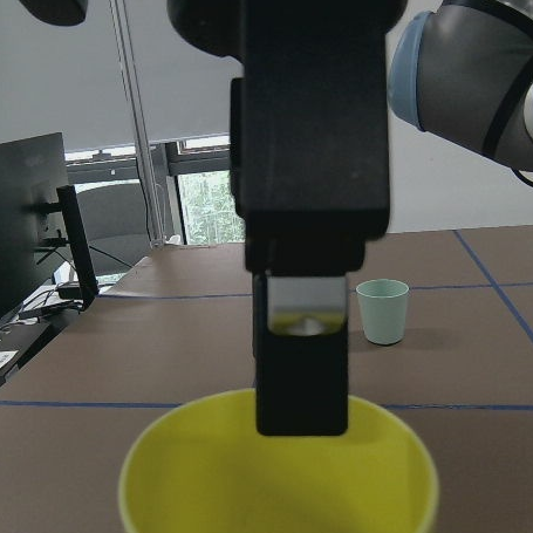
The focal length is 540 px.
Prompt: Give me the width of the green cup at (383, 298), please.
Options: 11.5 cm | 20.2 cm | 6.6 cm
Response: 6.6 cm

Prompt: how long is the green cup at (383, 298) actually, not in the image
Options: 25.5 cm | 16.4 cm | 10.5 cm | 39.7 cm
Response: 10.5 cm

Prompt: how far away is the green cup at (383, 298) from the camera in this shot
Options: 80.9 cm | 135.5 cm
Response: 80.9 cm

